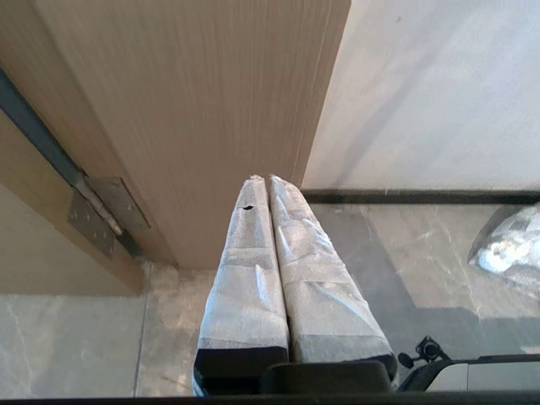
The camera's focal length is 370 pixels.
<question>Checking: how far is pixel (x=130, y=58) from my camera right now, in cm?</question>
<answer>Pixel (x=130, y=58) sits about 24.9 cm away.</answer>
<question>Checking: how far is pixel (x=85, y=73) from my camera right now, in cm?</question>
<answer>Pixel (x=85, y=73) sits about 26.0 cm away.</answer>
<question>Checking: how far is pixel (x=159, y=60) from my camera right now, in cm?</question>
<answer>Pixel (x=159, y=60) sits about 25.2 cm away.</answer>
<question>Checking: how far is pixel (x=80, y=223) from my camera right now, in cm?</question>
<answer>Pixel (x=80, y=223) sits about 42.0 cm away.</answer>
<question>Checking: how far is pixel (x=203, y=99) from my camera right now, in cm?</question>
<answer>Pixel (x=203, y=99) sits about 28.9 cm away.</answer>
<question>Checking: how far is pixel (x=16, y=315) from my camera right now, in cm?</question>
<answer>Pixel (x=16, y=315) sits about 63.4 cm away.</answer>
